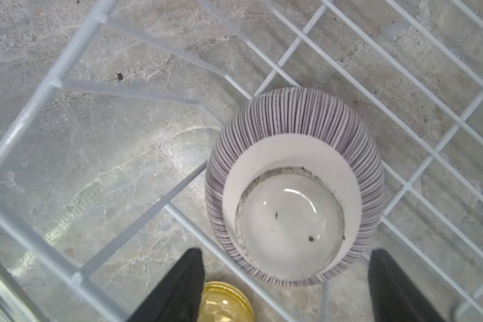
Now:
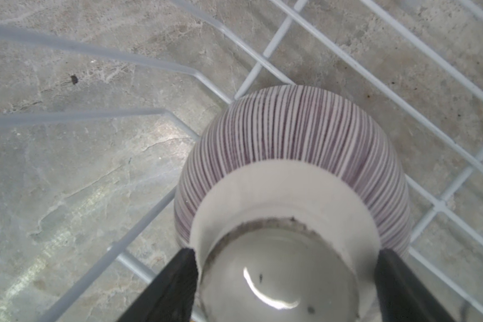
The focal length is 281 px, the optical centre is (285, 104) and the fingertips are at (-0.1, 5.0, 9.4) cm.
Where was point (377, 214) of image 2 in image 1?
[359, 175]
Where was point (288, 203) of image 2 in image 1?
[299, 160]
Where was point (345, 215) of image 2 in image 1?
[337, 172]
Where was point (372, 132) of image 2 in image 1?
[357, 123]
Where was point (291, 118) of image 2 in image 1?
[300, 108]
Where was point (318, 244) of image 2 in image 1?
[319, 185]
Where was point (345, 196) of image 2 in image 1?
[337, 160]
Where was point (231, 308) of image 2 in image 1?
[255, 234]
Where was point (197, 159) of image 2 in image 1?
[230, 134]
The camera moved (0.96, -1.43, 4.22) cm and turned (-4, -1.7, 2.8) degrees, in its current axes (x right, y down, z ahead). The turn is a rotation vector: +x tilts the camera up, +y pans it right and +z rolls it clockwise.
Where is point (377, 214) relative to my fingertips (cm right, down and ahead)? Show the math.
In image 1: (359, 175)
Lens distortion: small
Without the rotation = (359, 175) rotated by (4, 1.7, -2.8) degrees = (370, 151)
Disparity in y = 151 − 214 = -63 px
Pixels from centre = 151 − 104 = 47 px
Depth = (focal length × move down − pixels from centre × move ahead) ÷ disparity = (281 × (-1.43) − 47 × 4.22) ÷ (-63) = (-401.83 − 198.34) ÷ (-63) = -600.17 ÷ (-63) = 9.5 cm
Right of the camera ≈ 3.1 cm
Down from the camera ≈ 3.5 cm
From the fingertips = (right, down, depth) − fingertips = (3.1, 3.5, 9.5) − (-0.1, 5.0, 9.4) = (3.2, -1.5, 0.1) cm
Between the fingers? maybe
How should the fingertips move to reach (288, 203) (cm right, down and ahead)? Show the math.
In image 1: (299, 160)
Lens distortion: small
Without the rotation = (299, 160) rotated by (4, 1.7, -2.8) degrees = (309, 139)
Disparity in y = 139 − 203 = -64 px
Pixels from centre = 139 − 104 = 35 px
Depth = (focal length × move down − pixels from centre × move ahead) ÷ disparity = (281 × (-1.43) − 35 × 4.22) ÷ (-64) = (-401.83 − 147.7) ÷ (-64) = -549.53 ÷ (-64) = 8.6 cm
Right of the camera ≈ 0.1 cm
Down from the camera ≈ 2.8 cm
From the fingertips = (right, down, depth) − fingertips = (0.1, 2.8, 8.6) − (-0.1, 5.0, 9.4) = (0.2, -2.2, -0.8) cm
Between the fingers? no
